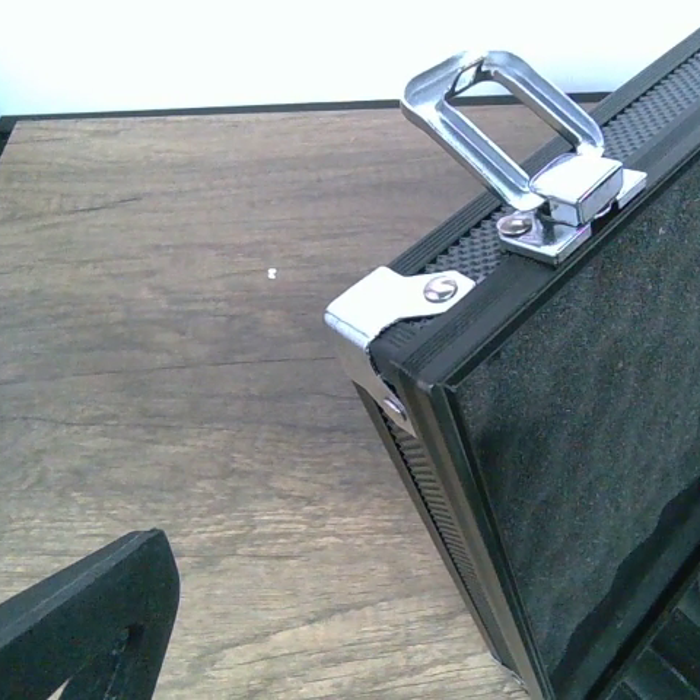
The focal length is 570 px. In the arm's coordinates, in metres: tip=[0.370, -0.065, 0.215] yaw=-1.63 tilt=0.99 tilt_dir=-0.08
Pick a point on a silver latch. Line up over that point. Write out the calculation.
Silver latch: at (584, 183)
Where the gripper would land: (433, 656)
Offset right in the image ~ 0.023 m
Offset up in the image ~ 0.051 m
Image right, in the arm's axes = (cos(yaw), sin(yaw)) = (cos(-1.63), sin(-1.63)) = (-0.059, -0.998)
Image up, in the arm's axes = (-sin(yaw), cos(yaw)) = (0.998, -0.059)
Move = offset right * image right + offset up * image up = 0.023 * (-0.059, -0.998) + 0.051 * (0.998, -0.059) = (0.050, -0.026) m
Target = tip + move = (0.370, -0.065) + (0.050, -0.026) = (0.420, -0.091) m
Length of the move = sqrt(0.050**2 + (-0.026)**2) = 0.056 m
Lined up before the move (within 0.02 m)? 0.056 >= 0.02, so no
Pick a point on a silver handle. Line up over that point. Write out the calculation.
Silver handle: at (425, 105)
Where the gripper would land: (433, 656)
Offset right in the image ~ -0.002 m
Offset up in the image ~ 0.068 m
Image right, in the arm's axes = (cos(yaw), sin(yaw)) = (cos(-1.63), sin(-1.63)) = (-0.059, -0.998)
Image up, in the arm's axes = (-sin(yaw), cos(yaw)) = (0.998, -0.059)
Move = offset right * image right + offset up * image up = -0.002 * (-0.059, -0.998) + 0.068 * (0.998, -0.059) = (0.068, -0.002) m
Target = tip + move = (0.370, -0.065) + (0.068, -0.002) = (0.438, -0.067) m
Length of the move = sqrt(0.068**2 + (-0.002)**2) = 0.068 m
Lined up before the move (within 0.02 m)? 0.068 >= 0.02, so no
